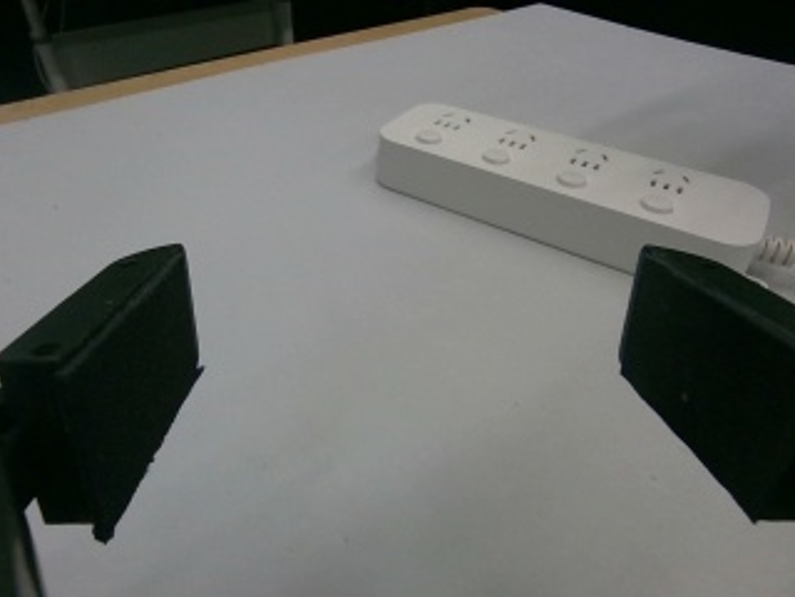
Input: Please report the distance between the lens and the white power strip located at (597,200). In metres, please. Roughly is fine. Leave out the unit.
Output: 0.27
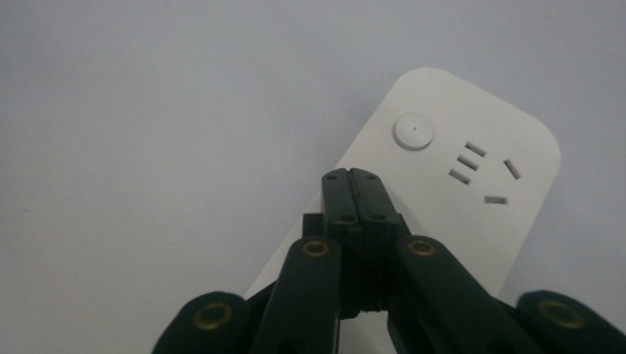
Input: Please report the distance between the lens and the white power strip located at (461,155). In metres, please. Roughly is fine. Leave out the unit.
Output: 0.12
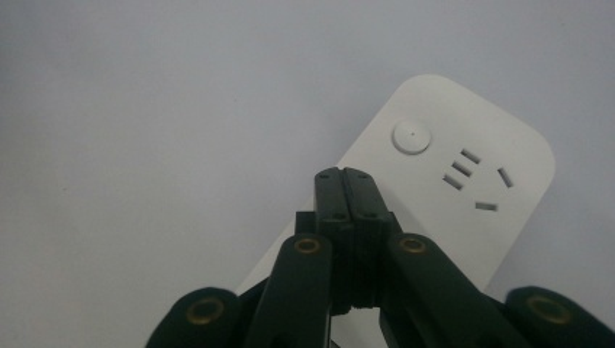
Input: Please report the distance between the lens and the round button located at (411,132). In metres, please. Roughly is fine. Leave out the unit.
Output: 0.12
